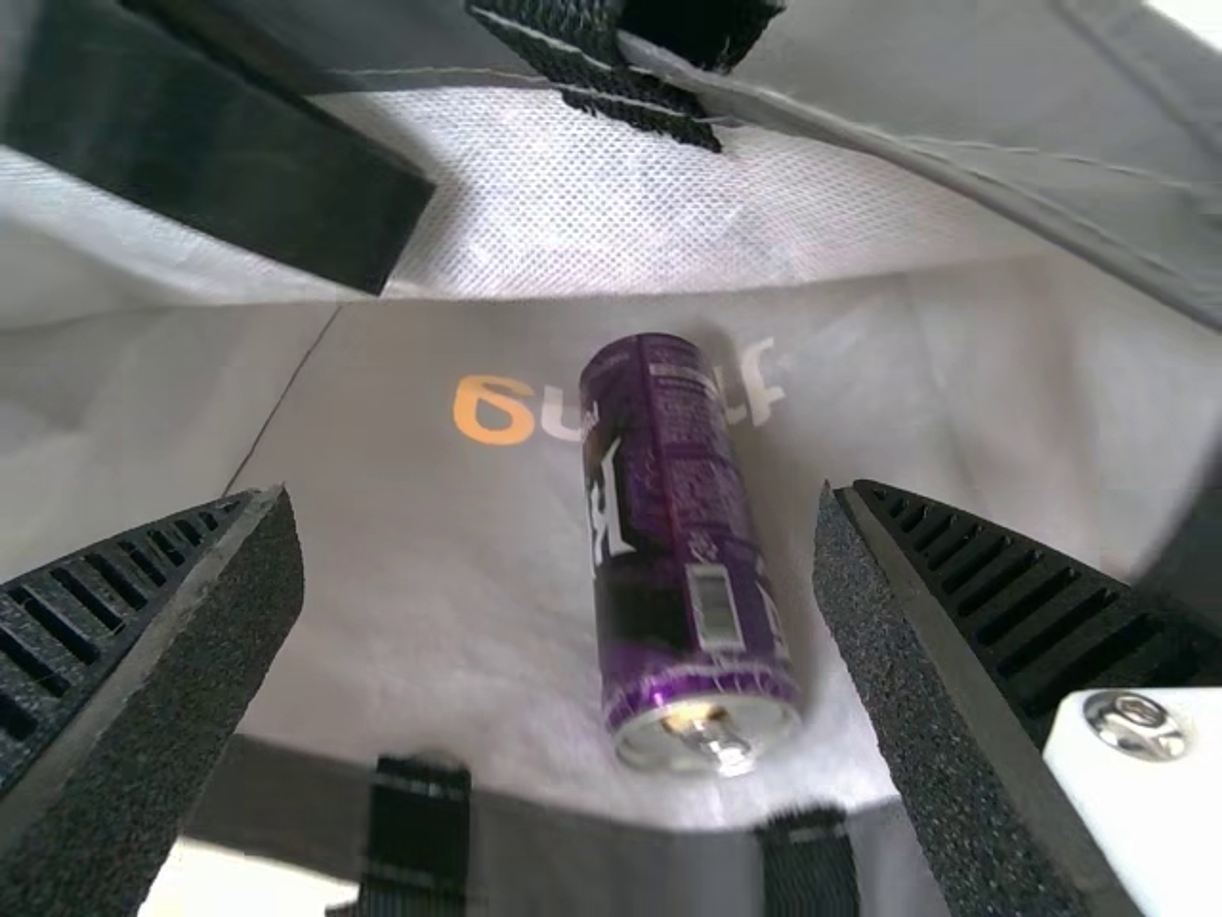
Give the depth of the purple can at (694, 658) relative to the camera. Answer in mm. 208
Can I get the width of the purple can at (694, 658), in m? 0.054
